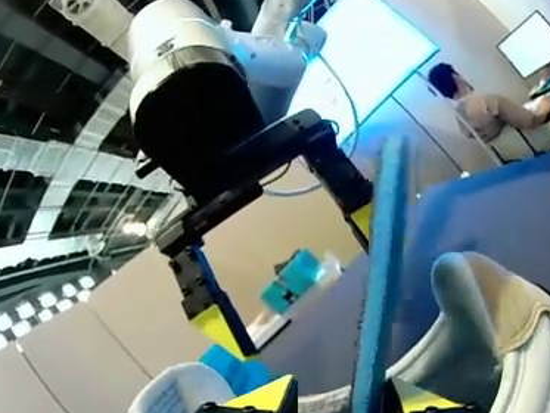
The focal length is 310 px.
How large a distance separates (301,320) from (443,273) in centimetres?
79.6

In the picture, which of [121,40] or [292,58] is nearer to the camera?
[292,58]

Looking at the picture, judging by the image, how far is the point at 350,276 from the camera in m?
0.81

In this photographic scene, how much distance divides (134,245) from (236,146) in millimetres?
8195

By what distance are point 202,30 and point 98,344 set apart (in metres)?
2.42

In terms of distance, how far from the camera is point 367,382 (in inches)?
3.41

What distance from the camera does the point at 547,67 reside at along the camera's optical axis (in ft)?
5.03

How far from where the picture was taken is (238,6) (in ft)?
17.36

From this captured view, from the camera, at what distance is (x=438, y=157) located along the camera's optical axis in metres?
1.91

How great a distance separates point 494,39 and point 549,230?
2.67 m

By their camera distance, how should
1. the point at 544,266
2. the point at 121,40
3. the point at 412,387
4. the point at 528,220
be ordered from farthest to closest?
1. the point at 121,40
2. the point at 528,220
3. the point at 544,266
4. the point at 412,387

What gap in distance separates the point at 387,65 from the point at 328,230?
1250 millimetres

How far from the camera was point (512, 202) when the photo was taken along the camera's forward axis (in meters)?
0.34

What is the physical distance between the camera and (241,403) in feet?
0.29

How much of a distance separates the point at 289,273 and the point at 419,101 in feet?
4.68

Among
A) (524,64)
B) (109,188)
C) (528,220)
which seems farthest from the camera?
(109,188)

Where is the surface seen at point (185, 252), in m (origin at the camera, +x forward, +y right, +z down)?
(0.187, -0.056, 0.027)

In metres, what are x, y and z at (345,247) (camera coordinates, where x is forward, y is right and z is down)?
(2.259, 0.523, 0.299)

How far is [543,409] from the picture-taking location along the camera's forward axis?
53 mm

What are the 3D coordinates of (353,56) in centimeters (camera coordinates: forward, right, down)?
(168.4, 41.4, -91.4)

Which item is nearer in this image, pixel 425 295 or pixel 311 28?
pixel 425 295

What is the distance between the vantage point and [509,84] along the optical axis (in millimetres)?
1844

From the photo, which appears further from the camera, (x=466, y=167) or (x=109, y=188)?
(x=109, y=188)
